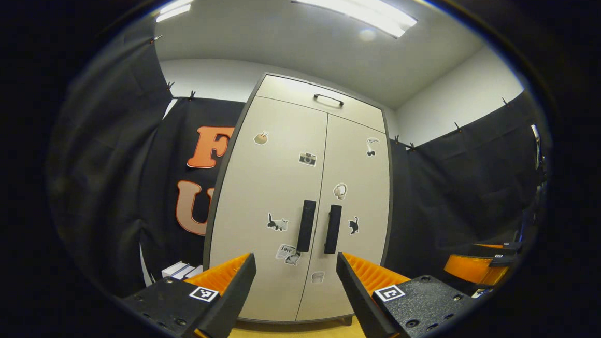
**Question:** Give a pixel on the double-door shoe cabinet, and its distance along the optical axis in m.
**Answer:** x=299, y=201, 0.41 m

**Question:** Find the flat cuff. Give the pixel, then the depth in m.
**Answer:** not in frame

**Question:** Point to a small dark bar handle.
**Answer:** x=328, y=99

